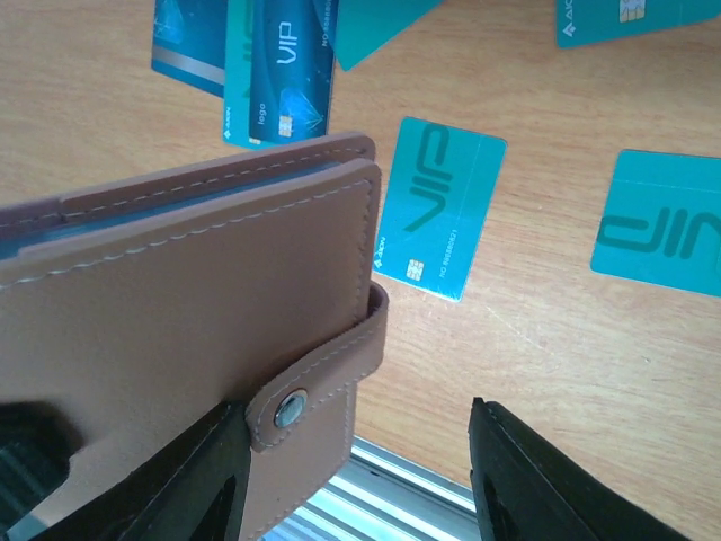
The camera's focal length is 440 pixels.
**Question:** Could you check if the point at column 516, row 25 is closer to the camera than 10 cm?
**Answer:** No.

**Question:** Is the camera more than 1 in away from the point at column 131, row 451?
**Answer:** Yes.

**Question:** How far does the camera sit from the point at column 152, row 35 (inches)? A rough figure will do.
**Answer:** 11 in.

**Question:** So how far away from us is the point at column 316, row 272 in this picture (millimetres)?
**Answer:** 90 mm.

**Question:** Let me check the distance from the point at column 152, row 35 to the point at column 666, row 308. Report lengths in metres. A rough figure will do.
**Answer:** 0.33 m.

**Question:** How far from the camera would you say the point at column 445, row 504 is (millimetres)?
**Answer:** 291 mm.

